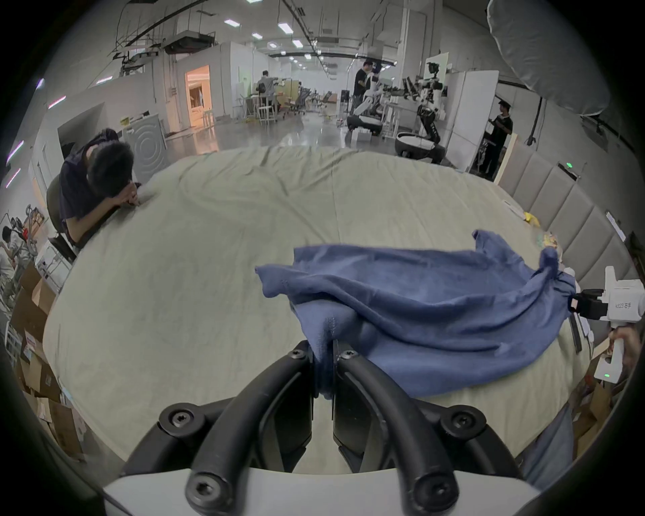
Seen from the camera, which is farther off, the surface at (x=284, y=135) or the surface at (x=319, y=217)? The surface at (x=284, y=135)
Seen from the camera, which is farther off, the surface at (x=239, y=366) or the surface at (x=234, y=304)? The surface at (x=234, y=304)
Seen from the camera, which is farther off, the surface at (x=444, y=210) or the surface at (x=354, y=374)? The surface at (x=444, y=210)
Please compute the straight-line distance between the surface at (x=319, y=217) and the surface at (x=284, y=135). No need to be exact. Spell it out. Three thousand five hundred seventy-eight millimetres
